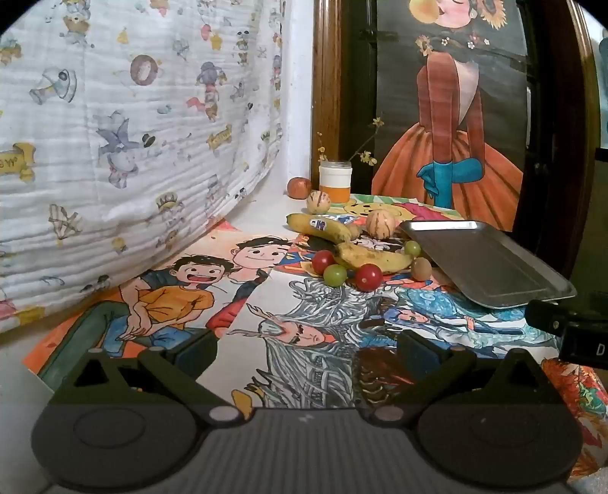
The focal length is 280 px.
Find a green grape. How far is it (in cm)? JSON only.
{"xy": [334, 275], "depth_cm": 30.2}
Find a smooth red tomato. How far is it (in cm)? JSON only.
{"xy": [368, 278], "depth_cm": 29.1}
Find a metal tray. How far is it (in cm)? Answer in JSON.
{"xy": [494, 271], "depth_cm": 34.7}
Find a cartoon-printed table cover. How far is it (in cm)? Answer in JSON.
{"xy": [140, 122], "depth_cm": 21.8}
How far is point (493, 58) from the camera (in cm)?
65.0
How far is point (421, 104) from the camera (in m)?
0.803
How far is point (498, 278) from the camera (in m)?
0.328
